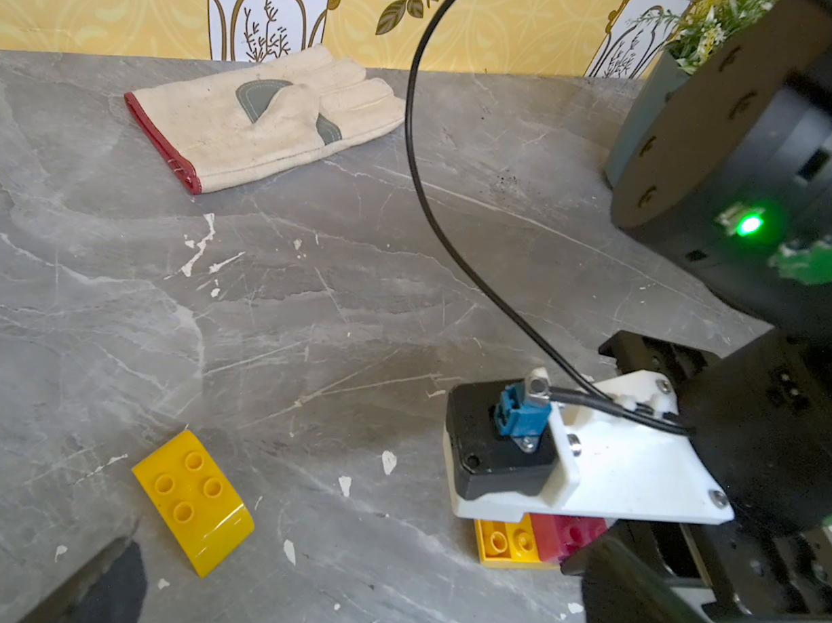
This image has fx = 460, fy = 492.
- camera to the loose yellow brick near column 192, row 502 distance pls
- About 21.9 cm from the camera.
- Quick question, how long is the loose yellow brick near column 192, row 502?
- Roughly 6.0 cm.
